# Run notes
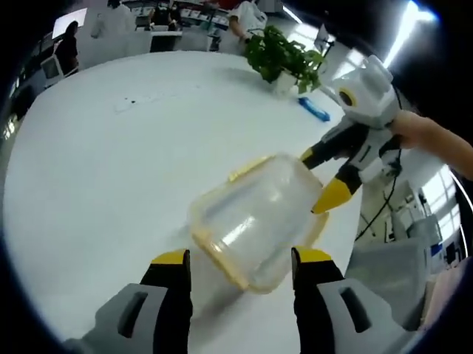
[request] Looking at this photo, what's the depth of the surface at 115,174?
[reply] Depth: 0.179m.
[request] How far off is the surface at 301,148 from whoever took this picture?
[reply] Its depth is about 0.394m.
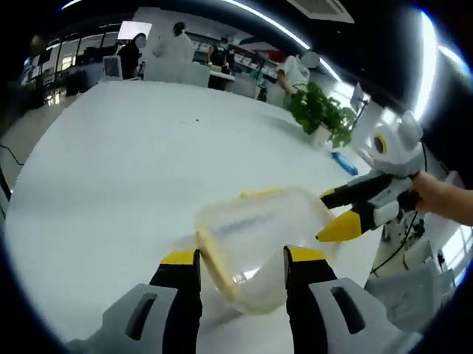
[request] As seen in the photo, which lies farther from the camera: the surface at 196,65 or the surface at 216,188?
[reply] It's the surface at 196,65.
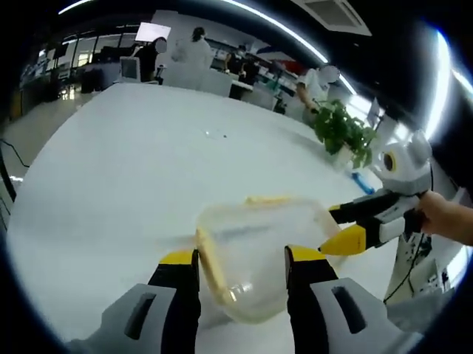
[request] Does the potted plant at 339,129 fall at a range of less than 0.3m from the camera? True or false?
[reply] False.
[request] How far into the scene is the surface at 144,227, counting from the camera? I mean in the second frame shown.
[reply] Roughly 0.155m.
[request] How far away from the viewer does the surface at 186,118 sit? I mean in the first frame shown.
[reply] I'd estimate 0.303m.
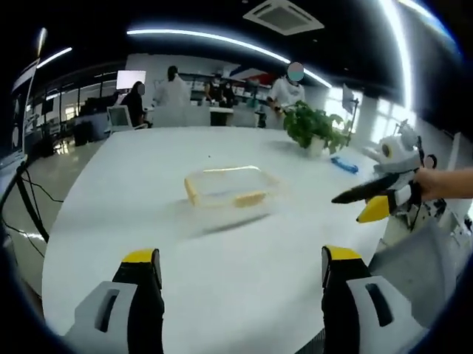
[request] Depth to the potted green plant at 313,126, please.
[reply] Maybe 0.705m.
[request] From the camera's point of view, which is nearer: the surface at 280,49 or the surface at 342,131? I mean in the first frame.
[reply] Closer: the surface at 342,131
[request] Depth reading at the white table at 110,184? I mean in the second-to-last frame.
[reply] About 0.172m from the camera.
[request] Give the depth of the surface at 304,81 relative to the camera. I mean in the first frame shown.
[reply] I'd say 0.570m.
